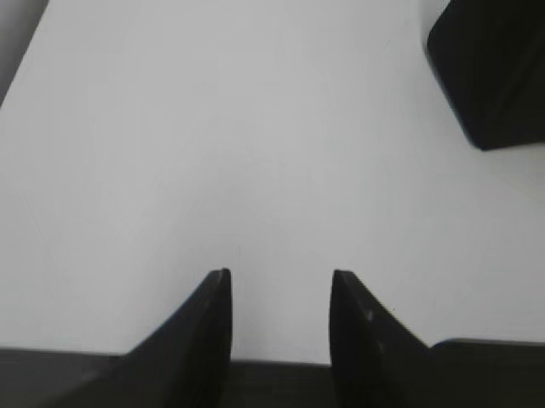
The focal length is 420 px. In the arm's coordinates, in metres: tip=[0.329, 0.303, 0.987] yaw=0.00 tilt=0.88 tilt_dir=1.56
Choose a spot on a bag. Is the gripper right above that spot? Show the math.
Bag: at (494, 76)
Going straight down, the gripper lands at: (271, 377)
Offset right in the picture ~ 0.196 m
Offset up in the picture ~ 0.243 m
Picture right, in the arm's axes = (cos(yaw), sin(yaw)) = (cos(0.00), sin(0.00)) = (1.000, 0.000)
Picture up, in the arm's axes = (-sin(yaw), cos(yaw)) = (0.000, 1.000)
Move = offset right * picture right + offset up * picture up = 0.196 * (1.000, 0.000) + 0.243 * (0.000, 1.000) = (0.196, 0.243) m
Target = tip + move = (0.329, 0.303) + (0.196, 0.243) = (0.525, 0.546) m
Length of the move = sqrt(0.196**2 + 0.243**2) = 0.312 m
Lined up (within 0.02 m)? 0.312 >= 0.02, so no
